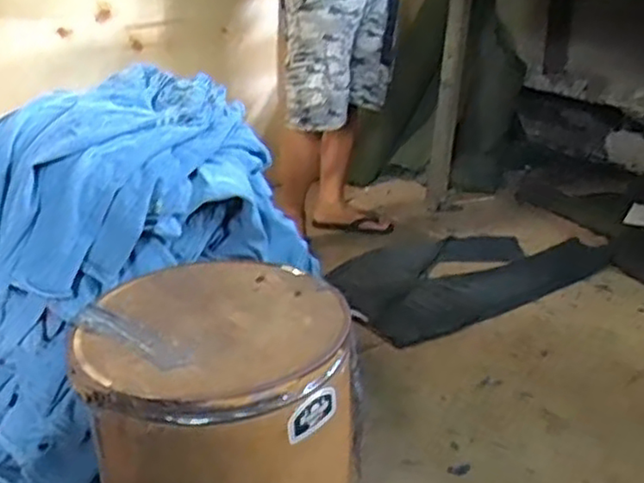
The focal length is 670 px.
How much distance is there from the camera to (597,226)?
2.027 m

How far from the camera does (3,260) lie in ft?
3.323

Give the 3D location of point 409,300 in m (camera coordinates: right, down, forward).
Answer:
(0.220, 0.148, 1.704)

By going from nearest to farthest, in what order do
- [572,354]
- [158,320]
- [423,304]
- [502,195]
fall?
1. [158,320]
2. [572,354]
3. [423,304]
4. [502,195]

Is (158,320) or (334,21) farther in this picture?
(334,21)

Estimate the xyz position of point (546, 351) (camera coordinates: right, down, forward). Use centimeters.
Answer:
(48.0, 23.6, 147.2)

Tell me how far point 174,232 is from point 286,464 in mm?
448

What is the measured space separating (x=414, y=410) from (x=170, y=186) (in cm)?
63.6

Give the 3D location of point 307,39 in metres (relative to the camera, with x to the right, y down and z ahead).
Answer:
(-0.039, -0.525, 1.748)

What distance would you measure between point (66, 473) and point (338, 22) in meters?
1.249

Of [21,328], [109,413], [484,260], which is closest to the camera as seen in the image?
[109,413]

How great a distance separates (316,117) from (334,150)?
15.4 cm

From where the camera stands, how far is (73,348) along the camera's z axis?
0.810m

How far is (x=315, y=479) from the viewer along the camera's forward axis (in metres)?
0.855

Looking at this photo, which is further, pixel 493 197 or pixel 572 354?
pixel 493 197

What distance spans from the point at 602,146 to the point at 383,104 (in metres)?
1.042

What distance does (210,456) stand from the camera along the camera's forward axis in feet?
2.497

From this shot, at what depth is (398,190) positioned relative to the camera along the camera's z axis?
238.9 centimetres

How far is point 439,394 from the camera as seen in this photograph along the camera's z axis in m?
1.365

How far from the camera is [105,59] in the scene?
1.997m

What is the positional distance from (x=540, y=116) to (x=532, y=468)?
67.48 inches

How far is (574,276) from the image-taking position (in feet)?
5.883

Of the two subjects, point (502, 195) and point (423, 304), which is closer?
point (423, 304)
